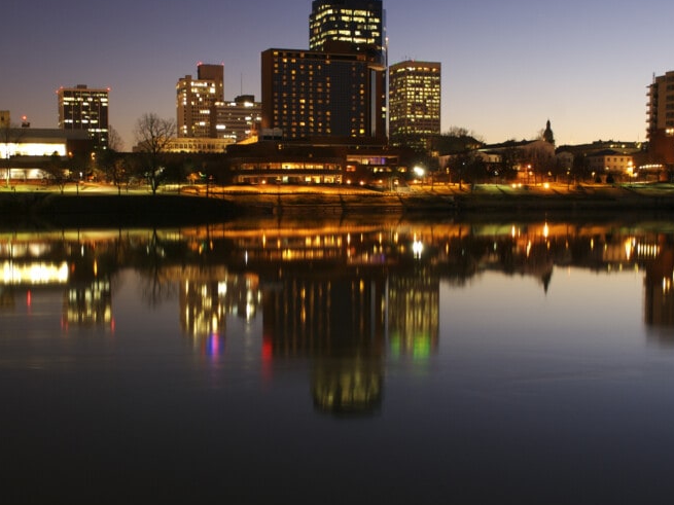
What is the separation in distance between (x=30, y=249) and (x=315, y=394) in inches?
1026

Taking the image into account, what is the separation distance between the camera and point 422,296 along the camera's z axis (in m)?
17.4

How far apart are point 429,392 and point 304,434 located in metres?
2.09

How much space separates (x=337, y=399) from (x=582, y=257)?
22.8 metres

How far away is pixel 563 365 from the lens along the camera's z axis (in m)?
10.6

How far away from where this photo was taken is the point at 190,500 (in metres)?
5.42

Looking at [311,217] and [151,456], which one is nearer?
[151,456]

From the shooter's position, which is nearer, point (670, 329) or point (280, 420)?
point (280, 420)

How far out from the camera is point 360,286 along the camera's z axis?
19.0 m

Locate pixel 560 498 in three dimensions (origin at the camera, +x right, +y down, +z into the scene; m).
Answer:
(1.37, 1.51, 5.63)

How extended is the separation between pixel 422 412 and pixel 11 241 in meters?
33.4

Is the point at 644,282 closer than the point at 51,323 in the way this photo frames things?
No

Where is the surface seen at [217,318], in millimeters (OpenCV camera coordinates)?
(-1875, 1034, 14202)

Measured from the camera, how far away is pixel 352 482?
228 inches

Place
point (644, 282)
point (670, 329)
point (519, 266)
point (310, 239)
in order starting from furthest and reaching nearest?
point (310, 239), point (519, 266), point (644, 282), point (670, 329)

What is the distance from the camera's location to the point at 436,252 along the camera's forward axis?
31.2m

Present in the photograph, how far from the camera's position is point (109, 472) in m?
5.99

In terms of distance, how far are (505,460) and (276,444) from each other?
5.43 feet

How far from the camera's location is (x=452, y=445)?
22.3ft

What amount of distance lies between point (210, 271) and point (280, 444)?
652 inches

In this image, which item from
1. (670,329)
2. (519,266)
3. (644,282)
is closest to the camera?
(670,329)

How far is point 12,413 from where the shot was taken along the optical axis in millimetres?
7687

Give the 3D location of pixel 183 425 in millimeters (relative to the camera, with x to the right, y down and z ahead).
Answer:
(-1252, 1412, 7342)
